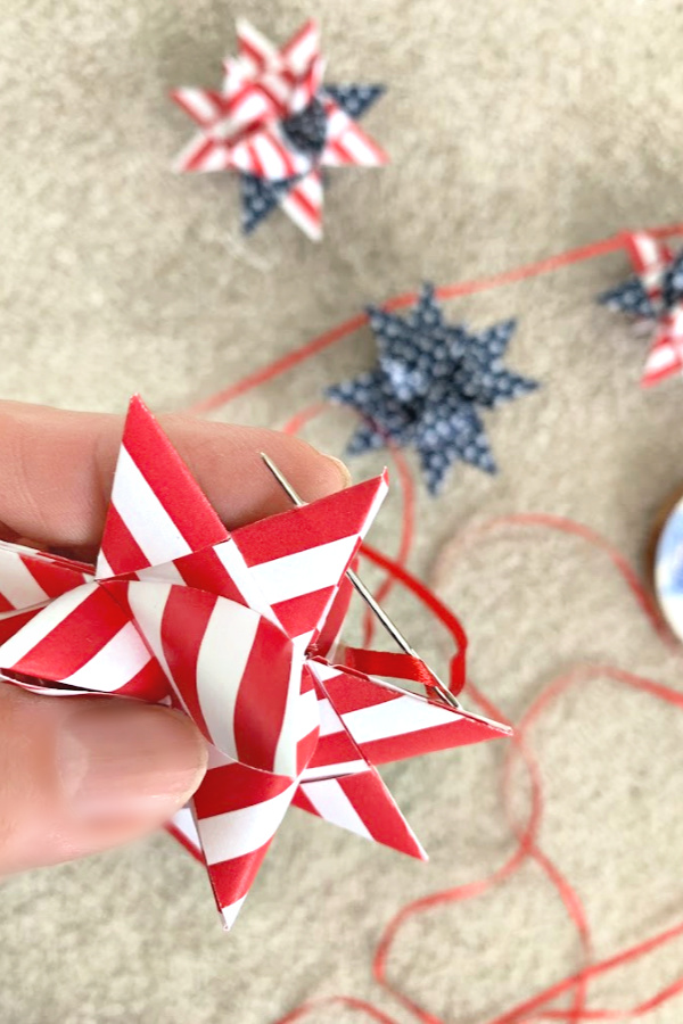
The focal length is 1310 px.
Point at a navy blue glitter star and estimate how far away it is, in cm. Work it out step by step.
Position in the image: (433, 387)
Opposite edges: (360, 453), (505, 321)
Size in the image = sqrt((505 - 360)^2 + (453 - 321)^2) = 196 px
Actual size ≈ 4.2 cm
Depth = focal length * actual size / size in the image = 1310 * 4.2 / 196 = 28.1 cm
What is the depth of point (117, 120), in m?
0.282
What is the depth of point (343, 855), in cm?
28.4
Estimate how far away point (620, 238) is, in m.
0.301
